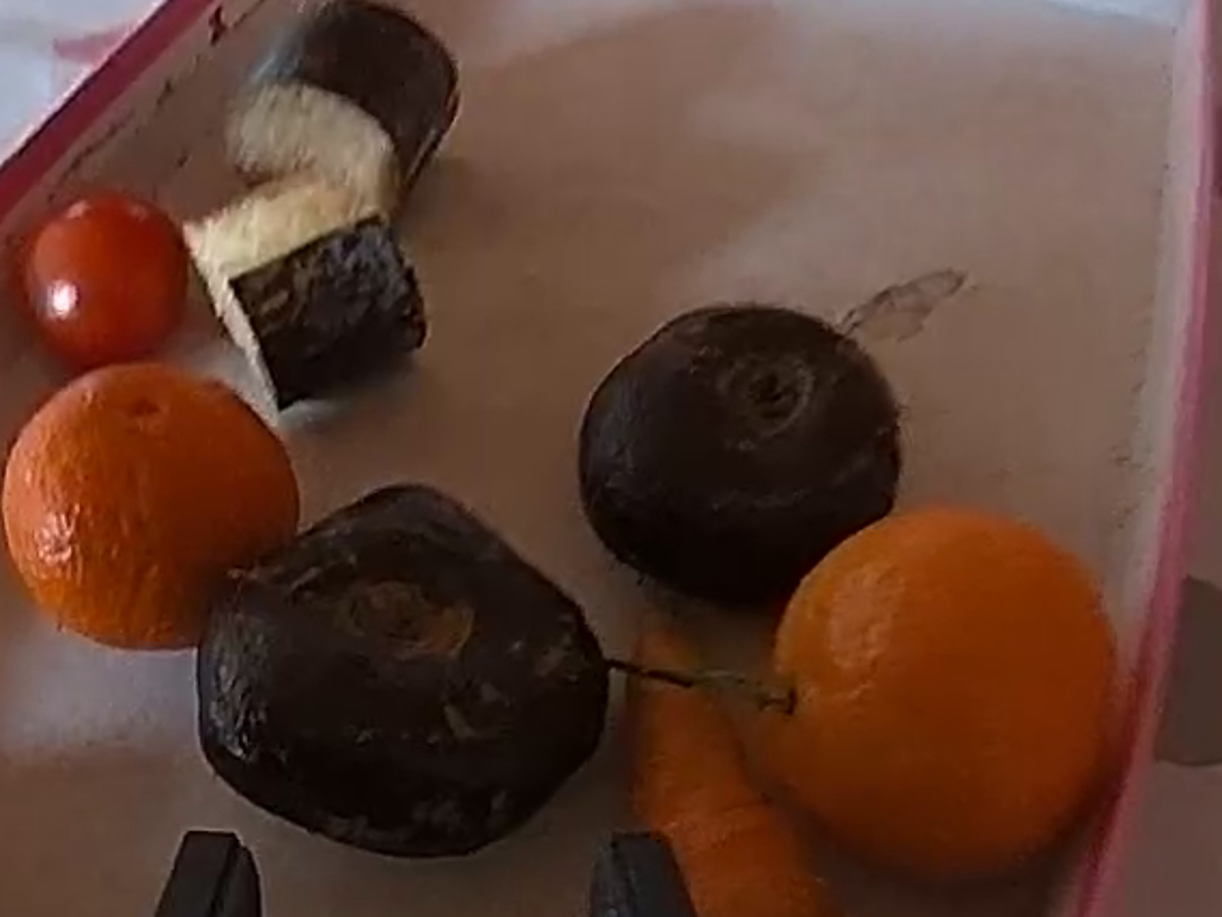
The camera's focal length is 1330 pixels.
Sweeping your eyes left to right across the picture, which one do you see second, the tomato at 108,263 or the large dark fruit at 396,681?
the large dark fruit
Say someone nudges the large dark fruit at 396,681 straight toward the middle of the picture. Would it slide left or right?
right
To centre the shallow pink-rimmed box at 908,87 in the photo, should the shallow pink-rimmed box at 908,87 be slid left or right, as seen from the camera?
left
